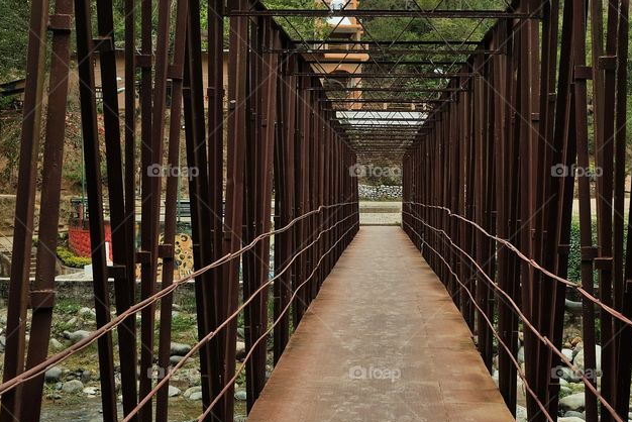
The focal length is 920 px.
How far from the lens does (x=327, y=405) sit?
637cm

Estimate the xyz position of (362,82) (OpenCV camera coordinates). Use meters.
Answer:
(1.76, -4.81, 34.31)

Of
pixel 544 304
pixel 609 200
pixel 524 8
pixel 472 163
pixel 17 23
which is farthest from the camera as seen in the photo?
pixel 17 23

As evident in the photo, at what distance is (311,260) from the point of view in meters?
12.8

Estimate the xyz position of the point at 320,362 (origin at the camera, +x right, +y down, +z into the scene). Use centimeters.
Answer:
(4, 129, 784)

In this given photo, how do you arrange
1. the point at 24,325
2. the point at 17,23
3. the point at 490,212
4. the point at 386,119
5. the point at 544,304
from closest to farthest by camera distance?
1. the point at 24,325
2. the point at 544,304
3. the point at 490,212
4. the point at 386,119
5. the point at 17,23

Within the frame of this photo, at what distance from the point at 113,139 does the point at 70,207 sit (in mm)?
35423

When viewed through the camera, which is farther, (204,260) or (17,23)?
(17,23)

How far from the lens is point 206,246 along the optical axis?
5719 mm

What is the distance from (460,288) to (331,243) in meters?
5.91

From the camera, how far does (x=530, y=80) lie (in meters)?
7.08

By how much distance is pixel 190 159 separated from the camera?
5.54m

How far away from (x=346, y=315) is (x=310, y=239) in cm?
291

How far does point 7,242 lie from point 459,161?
24315 millimetres

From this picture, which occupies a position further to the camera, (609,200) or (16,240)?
(609,200)

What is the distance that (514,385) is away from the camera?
6.71m

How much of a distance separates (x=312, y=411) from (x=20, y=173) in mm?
3419

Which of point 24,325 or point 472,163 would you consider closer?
point 24,325

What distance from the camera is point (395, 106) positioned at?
94.8 feet

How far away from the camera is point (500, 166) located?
333 inches

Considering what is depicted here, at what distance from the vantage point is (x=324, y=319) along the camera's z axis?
1038cm

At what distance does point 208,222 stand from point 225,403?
1.11m

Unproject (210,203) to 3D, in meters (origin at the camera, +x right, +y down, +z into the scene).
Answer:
(-0.63, -0.05, 5.56)
